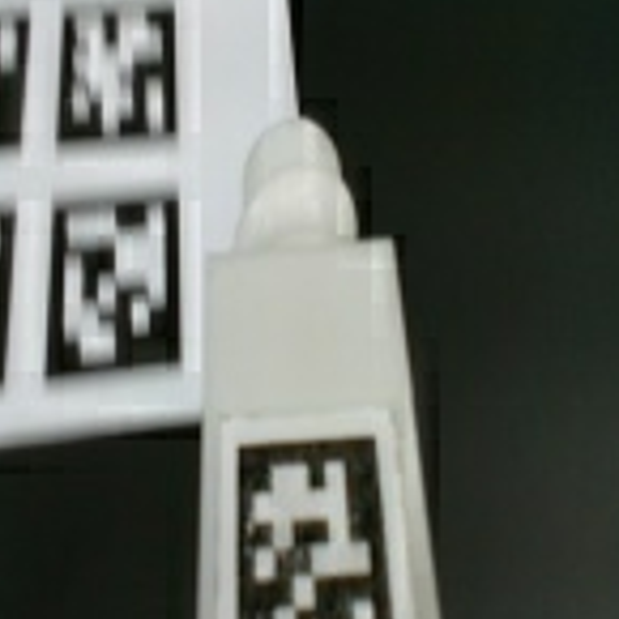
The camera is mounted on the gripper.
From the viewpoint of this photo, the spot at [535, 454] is 24.0 cm away.
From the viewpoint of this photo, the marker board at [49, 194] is 25.9 cm away.
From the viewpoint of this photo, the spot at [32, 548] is 21.4 cm away.
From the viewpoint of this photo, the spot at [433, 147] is 28.2 cm away.
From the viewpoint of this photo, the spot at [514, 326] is 25.7 cm away.
